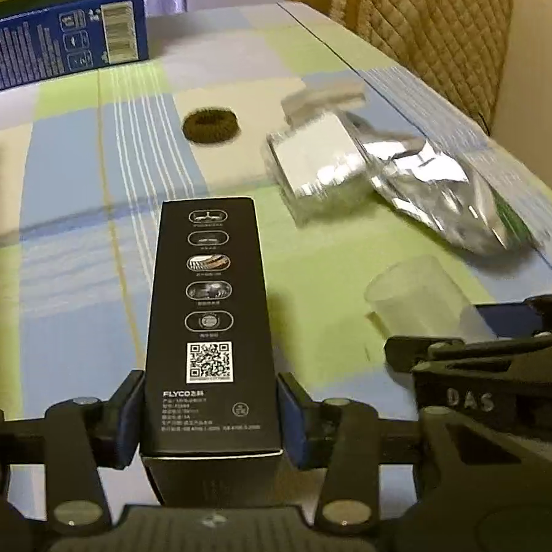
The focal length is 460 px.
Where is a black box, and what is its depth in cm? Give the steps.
Location: (210, 386)
Opposite edges: (147, 355), (271, 349)
Apparent size = √((271 − 147)² + (355 − 349)²) = 124 px
Real size ≈ 4.0 cm
Depth = focal length × real size / apparent size = 460 × 4.0 / 124 = 14.8 cm
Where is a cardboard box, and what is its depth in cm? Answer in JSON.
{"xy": [90, 34], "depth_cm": 47.0}
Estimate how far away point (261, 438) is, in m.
0.124
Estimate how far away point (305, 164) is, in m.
0.315
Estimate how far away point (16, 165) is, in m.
0.379
